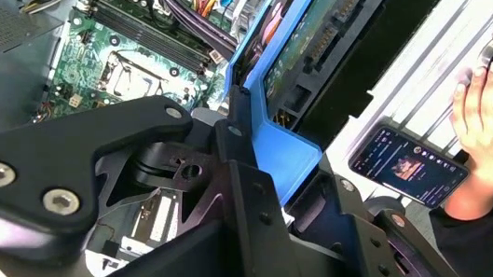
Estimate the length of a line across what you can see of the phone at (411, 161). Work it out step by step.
Real span ≈ 7.8 cm
Opposite edges: (397, 191), (421, 143)
Span in pixels = √((421 − 397)² + (191 − 143)²) = 54 px
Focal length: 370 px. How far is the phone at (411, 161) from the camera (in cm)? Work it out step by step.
Distance = focal length × real span / span in pixels = 370 × 7.8 / 54 = 53.4 cm
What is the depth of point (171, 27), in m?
0.398
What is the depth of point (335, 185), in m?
0.124
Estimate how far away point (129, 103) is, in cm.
10.4
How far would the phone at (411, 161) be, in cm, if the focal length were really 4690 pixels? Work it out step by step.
Distance = focal length × real span / span in pixels = 4690 × 7.8 / 54 = 677.4 cm
